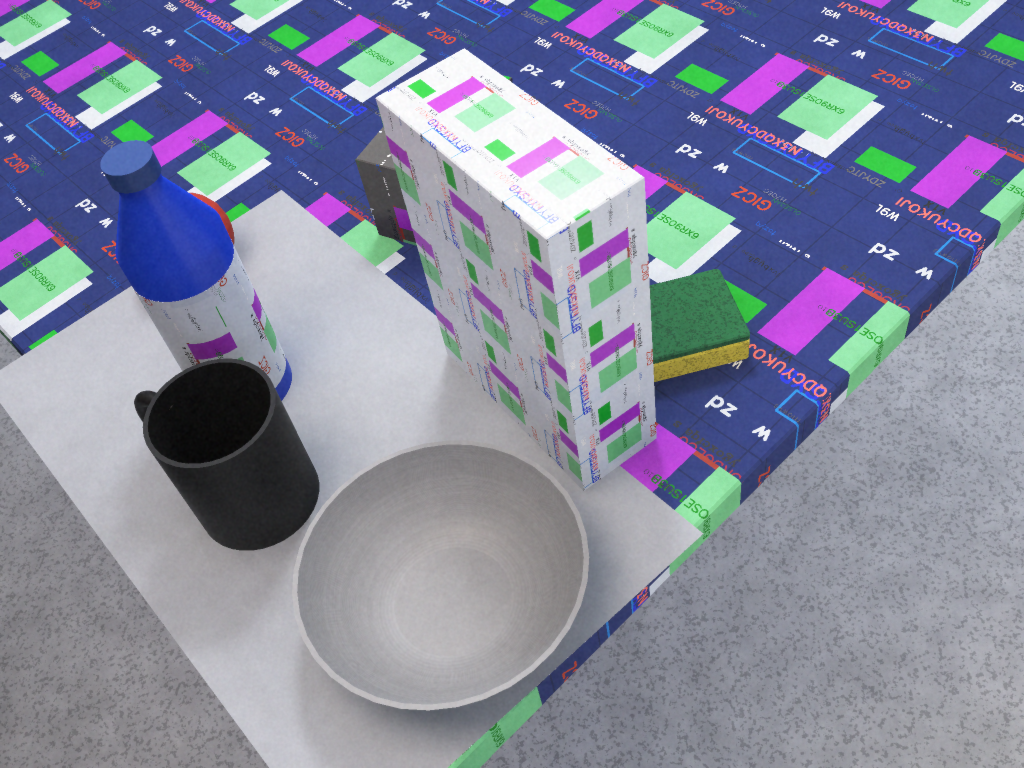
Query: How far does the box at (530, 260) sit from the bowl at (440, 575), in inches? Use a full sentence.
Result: The distance from the bowl at (440, 575) to the box at (530, 260) is 8.5 inches.
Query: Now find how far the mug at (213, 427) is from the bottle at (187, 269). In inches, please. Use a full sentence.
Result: The straight-line distance between the bottle at (187, 269) and the mug at (213, 427) is 4.4 inches.
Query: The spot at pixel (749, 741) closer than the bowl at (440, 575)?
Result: no
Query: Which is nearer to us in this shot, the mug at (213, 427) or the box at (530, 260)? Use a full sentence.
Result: Of the mug at (213, 427) and the box at (530, 260), nearest the camera position is the box.
